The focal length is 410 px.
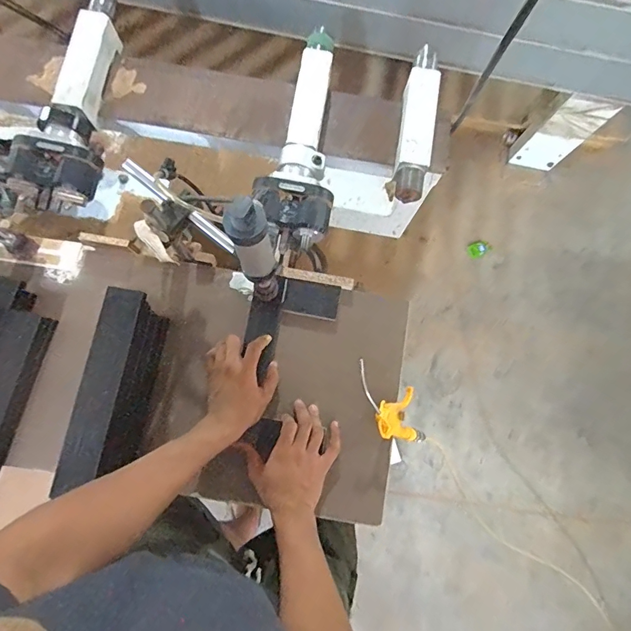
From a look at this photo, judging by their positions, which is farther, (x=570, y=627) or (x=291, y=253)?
(x=570, y=627)

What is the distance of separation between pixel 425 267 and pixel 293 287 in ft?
3.47

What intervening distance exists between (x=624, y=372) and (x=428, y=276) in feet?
2.94

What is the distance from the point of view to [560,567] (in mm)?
1438

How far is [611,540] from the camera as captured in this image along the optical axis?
1.44 metres

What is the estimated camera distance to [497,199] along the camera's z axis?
174.7cm

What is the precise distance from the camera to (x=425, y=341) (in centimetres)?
157.3

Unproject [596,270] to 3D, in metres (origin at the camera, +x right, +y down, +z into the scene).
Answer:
(1.139, -0.184, 1.672)

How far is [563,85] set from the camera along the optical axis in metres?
1.34

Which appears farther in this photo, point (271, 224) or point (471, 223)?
point (471, 223)

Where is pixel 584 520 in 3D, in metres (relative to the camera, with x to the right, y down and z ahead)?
(0.953, 0.726, 1.459)

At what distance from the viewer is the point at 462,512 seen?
1.49 metres

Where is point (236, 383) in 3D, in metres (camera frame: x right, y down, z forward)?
(-0.120, 0.102, 0.626)

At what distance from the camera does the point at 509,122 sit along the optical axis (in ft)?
5.17

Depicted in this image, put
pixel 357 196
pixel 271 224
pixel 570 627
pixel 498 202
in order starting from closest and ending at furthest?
1. pixel 271 224
2. pixel 357 196
3. pixel 570 627
4. pixel 498 202

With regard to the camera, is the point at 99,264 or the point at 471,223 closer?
the point at 99,264

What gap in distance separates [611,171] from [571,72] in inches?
21.45

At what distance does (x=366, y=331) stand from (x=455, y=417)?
0.98 metres

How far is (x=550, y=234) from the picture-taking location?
5.663ft

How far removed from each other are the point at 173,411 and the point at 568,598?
1.55 meters

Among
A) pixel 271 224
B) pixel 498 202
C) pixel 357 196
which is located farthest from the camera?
pixel 498 202

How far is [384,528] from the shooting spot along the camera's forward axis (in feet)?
4.80

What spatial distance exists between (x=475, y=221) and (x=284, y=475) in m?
1.46
